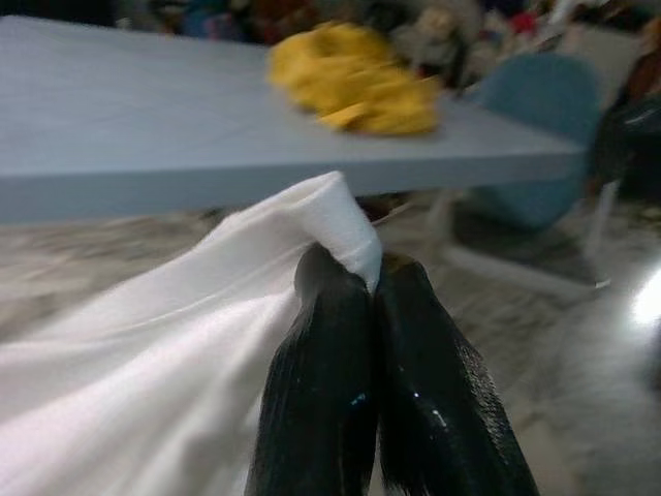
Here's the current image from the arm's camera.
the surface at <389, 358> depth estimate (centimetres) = 6
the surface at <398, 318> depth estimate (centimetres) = 7
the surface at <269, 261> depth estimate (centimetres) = 11
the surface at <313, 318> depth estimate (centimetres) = 7
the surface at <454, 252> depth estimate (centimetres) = 94
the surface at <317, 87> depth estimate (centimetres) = 49
